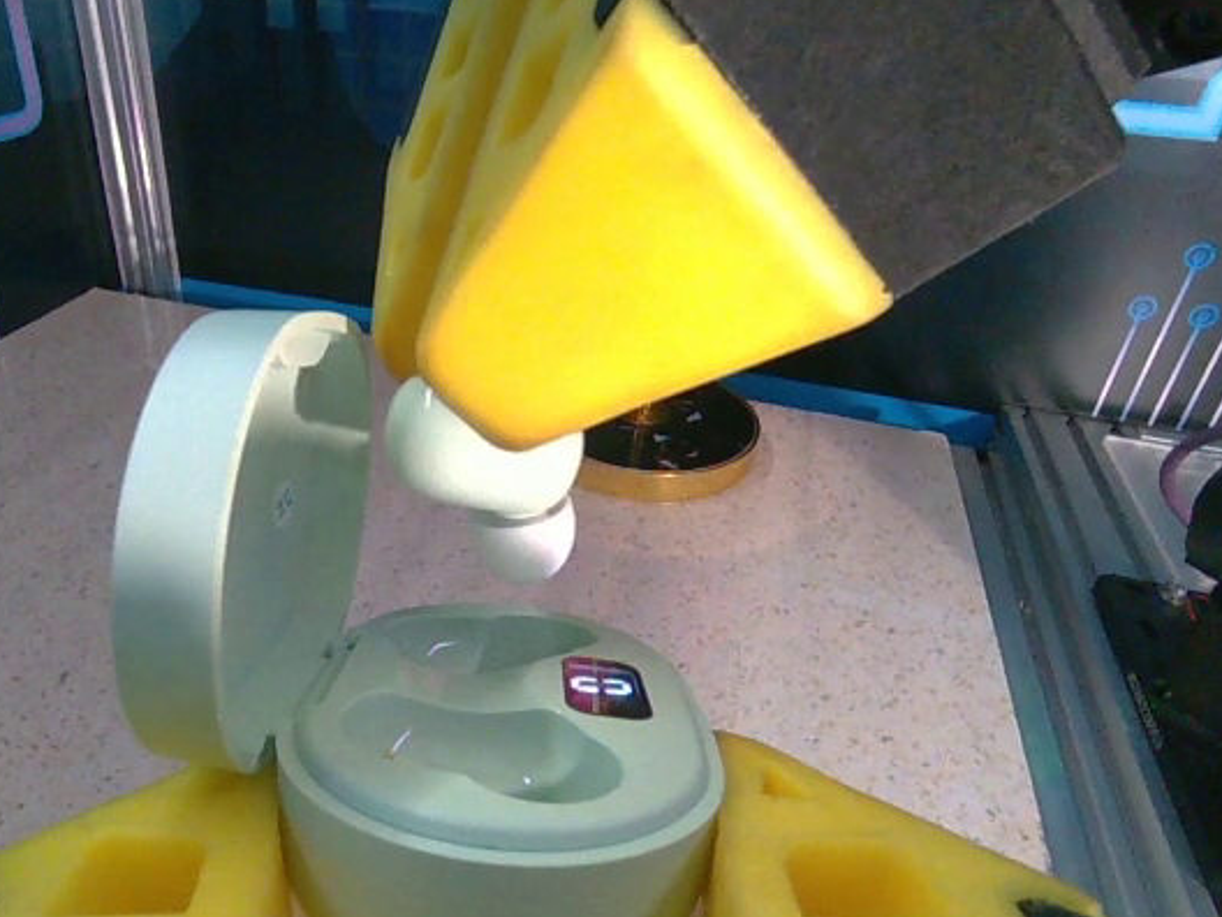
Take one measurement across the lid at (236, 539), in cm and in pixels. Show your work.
True size ≈ 3.5 cm
Opposite edges: (205, 762), (269, 313)
Size in the image = √((269 - 205)² + (762 - 313)²) = 454 px
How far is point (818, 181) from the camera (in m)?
0.070
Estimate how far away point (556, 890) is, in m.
0.062
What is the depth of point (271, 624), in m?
0.077
